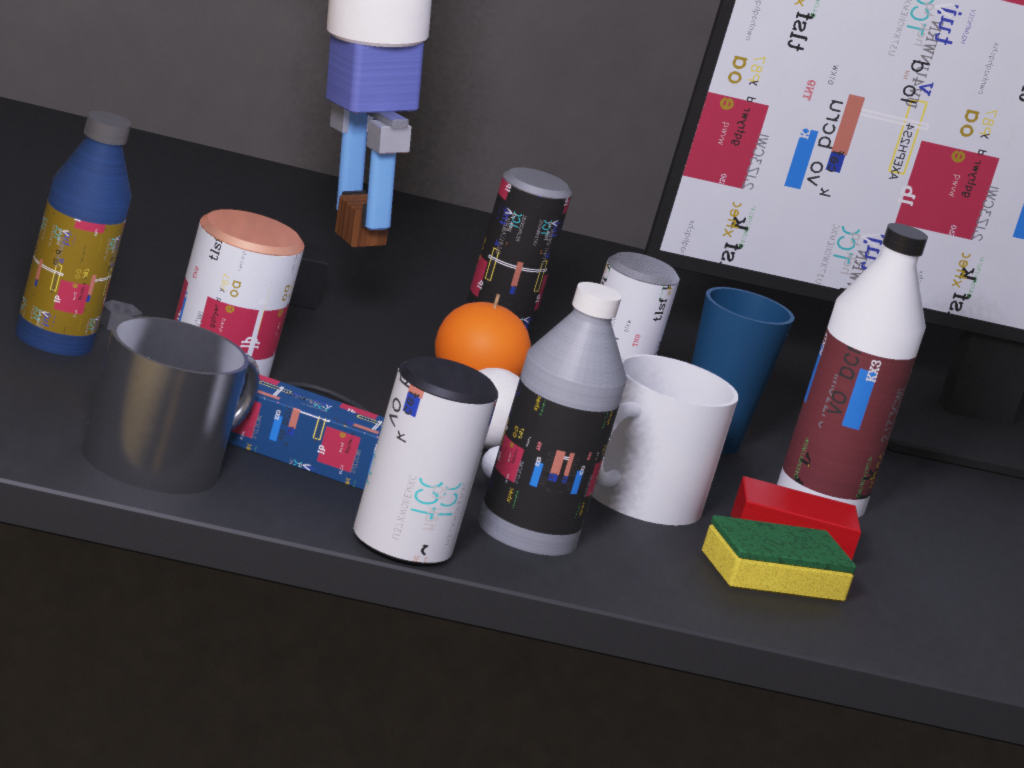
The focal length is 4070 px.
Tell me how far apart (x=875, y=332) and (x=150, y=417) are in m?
0.561

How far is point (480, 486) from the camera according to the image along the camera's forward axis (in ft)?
9.104

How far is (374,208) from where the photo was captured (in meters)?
2.892

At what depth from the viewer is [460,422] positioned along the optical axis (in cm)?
257.3

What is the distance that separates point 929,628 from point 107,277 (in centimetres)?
60.9

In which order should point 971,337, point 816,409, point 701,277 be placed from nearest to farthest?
1. point 816,409
2. point 971,337
3. point 701,277

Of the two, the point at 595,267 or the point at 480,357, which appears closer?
the point at 480,357

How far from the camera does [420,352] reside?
2997 mm

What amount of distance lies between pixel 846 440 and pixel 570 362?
31.8cm

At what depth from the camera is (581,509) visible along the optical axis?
2693 millimetres

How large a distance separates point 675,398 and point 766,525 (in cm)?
13.3

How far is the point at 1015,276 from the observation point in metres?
3.128

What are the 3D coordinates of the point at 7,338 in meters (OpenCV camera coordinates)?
(-0.346, -0.031, 2.790)

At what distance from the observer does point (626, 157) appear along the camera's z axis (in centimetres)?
336.2

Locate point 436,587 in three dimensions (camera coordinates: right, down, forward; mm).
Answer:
(-48, 130, 2609)

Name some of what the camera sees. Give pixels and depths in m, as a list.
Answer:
- bottle (860, 376): 2.875 m
- cube (354, 222): 2.903 m

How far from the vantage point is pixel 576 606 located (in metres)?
2.624

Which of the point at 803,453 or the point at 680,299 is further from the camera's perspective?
the point at 680,299
